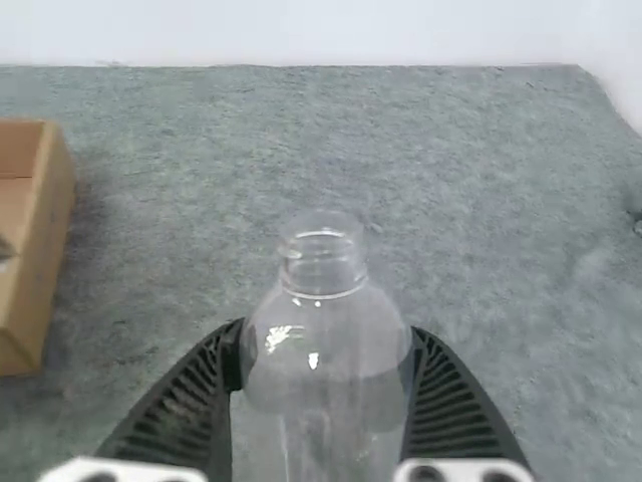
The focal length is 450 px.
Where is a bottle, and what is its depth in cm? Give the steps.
Position in the image: (339, 379)
Edge pixels: (240, 345), (410, 345)
Size in pixels = 410 - 240 = 170 px
True size: about 4.5 cm
Depth = focal length * true size / size in pixels = 450 * 4.5 / 170 = 11.9 cm
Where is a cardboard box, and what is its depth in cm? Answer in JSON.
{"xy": [36, 168], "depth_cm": 27.0}
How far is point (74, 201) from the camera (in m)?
0.33
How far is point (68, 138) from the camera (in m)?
0.36
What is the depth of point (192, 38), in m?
0.43
